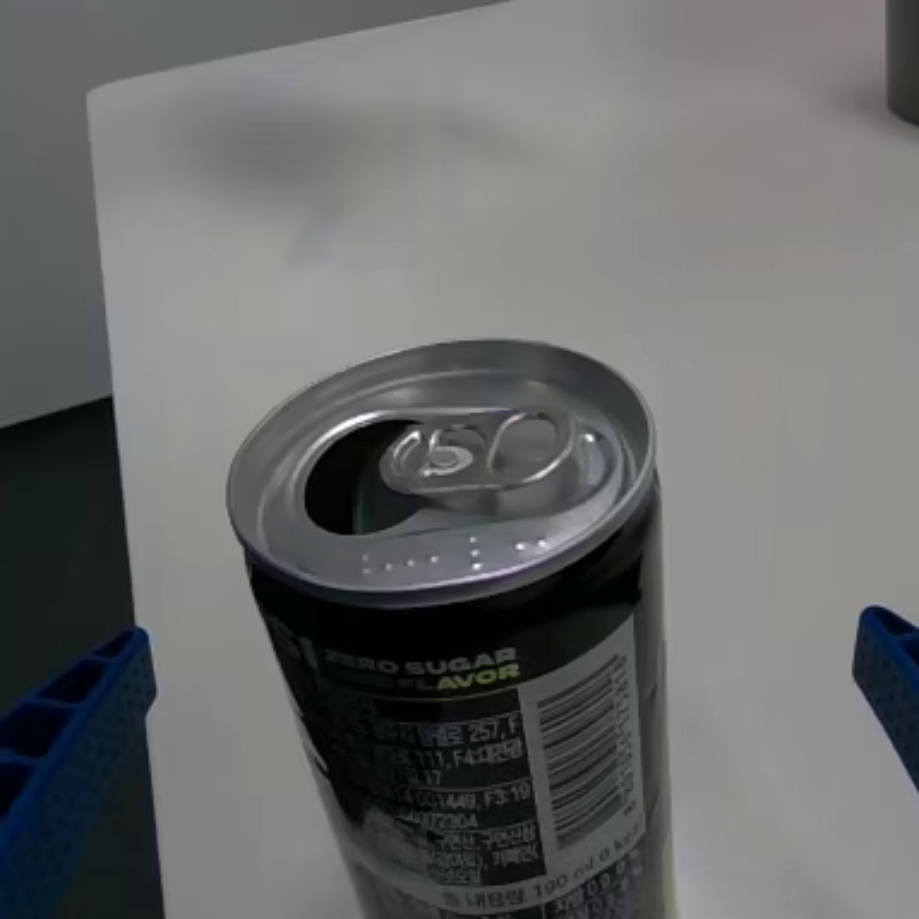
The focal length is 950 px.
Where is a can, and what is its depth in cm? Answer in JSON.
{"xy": [461, 608], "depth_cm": 9.5}
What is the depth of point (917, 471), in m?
0.258
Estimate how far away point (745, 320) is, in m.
0.343
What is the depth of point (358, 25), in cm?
174.1
